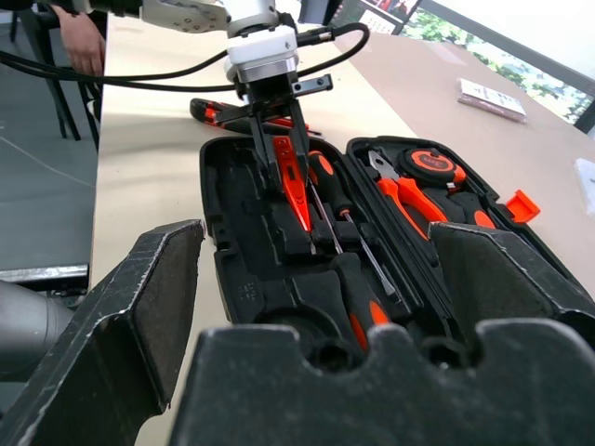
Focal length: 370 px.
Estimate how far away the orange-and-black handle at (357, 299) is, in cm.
25.4
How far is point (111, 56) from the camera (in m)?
0.462
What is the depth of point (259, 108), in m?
0.303
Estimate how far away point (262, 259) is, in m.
0.280
